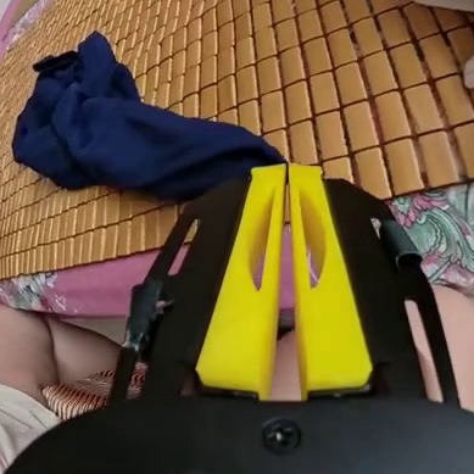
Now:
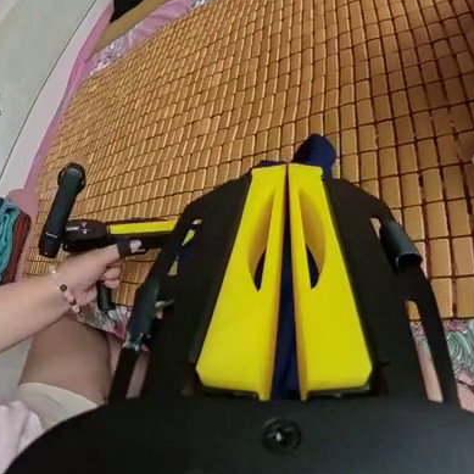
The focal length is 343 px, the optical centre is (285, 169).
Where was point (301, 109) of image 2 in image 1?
[208, 2]
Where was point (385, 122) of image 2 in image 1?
out of view
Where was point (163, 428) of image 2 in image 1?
on the gripper
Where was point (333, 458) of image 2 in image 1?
on the gripper
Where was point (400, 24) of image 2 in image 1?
out of view
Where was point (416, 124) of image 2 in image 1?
out of view
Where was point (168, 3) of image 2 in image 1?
out of view
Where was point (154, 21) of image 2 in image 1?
out of view
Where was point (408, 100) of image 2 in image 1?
out of view
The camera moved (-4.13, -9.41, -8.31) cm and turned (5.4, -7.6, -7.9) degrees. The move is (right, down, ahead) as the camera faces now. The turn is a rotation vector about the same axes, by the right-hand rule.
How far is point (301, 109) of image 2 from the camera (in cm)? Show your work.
Same point in image 1: (208, 2)
Lens distortion: too large to triangulate
Depth by eye ~ 52.3 cm
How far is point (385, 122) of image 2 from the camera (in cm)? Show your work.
Same point in image 1: out of view, so can't triangulate
Depth by eye ~ 43.0 cm
